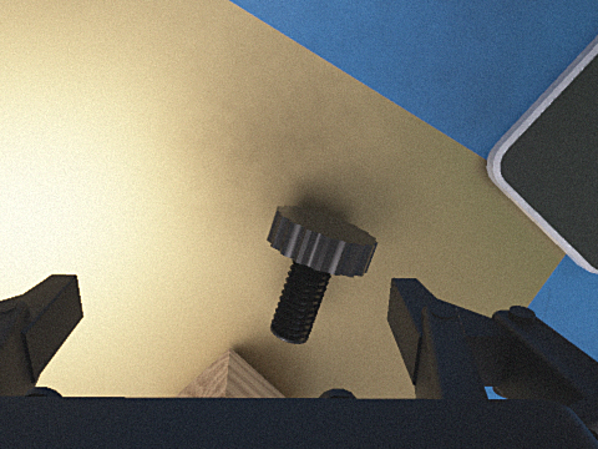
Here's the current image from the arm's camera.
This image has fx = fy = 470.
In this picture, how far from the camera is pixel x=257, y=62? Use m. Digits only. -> 0.170
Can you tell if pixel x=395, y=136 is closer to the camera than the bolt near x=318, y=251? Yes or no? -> no
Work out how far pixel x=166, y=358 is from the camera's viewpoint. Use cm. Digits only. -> 19.7
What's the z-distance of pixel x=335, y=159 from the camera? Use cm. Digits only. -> 18.2
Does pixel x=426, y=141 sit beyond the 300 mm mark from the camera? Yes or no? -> no
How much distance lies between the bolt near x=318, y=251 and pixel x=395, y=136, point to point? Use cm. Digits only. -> 6.1
